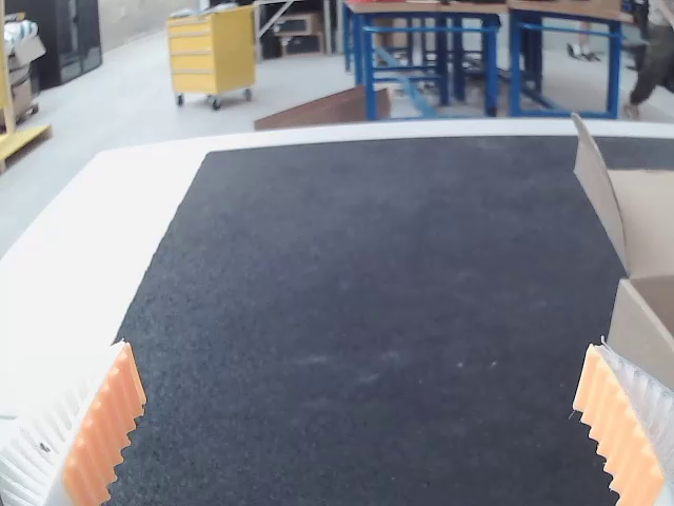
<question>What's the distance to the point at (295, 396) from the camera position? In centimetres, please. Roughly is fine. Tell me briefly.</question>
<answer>Maybe 39 centimetres.</answer>
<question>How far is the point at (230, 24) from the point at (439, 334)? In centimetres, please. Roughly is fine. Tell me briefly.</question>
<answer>roughly 356 centimetres</answer>
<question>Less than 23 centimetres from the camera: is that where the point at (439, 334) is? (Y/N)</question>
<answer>N</answer>
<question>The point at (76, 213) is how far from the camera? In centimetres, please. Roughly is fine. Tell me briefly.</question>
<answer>Approximately 69 centimetres.</answer>
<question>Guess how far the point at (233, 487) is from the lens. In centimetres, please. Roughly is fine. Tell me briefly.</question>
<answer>Around 32 centimetres.</answer>
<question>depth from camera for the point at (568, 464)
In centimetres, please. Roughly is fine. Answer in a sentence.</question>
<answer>It's roughly 32 centimetres from the lens.</answer>
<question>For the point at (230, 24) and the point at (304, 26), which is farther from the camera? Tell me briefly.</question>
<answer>the point at (304, 26)</answer>
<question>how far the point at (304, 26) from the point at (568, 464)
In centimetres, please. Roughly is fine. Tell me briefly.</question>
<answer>Around 540 centimetres, point to point.</answer>
